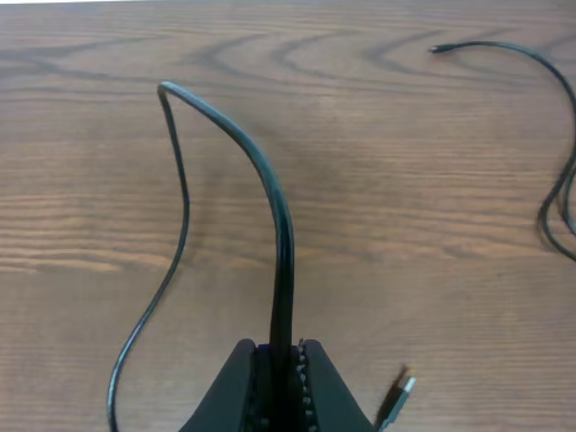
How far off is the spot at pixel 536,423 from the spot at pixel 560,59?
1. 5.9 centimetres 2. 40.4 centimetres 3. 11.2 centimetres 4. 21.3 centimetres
2. 40.4 centimetres
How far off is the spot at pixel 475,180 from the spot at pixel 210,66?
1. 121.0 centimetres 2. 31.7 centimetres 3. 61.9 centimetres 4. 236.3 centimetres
2. 31.7 centimetres
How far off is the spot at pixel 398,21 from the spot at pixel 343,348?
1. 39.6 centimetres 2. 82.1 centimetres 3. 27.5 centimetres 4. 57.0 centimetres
1. 39.6 centimetres
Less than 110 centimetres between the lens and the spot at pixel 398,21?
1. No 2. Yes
2. Yes
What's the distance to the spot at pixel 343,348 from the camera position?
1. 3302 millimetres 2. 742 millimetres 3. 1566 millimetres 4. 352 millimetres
4. 352 millimetres
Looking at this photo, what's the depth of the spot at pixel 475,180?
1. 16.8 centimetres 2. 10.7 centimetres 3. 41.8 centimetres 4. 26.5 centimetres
3. 41.8 centimetres
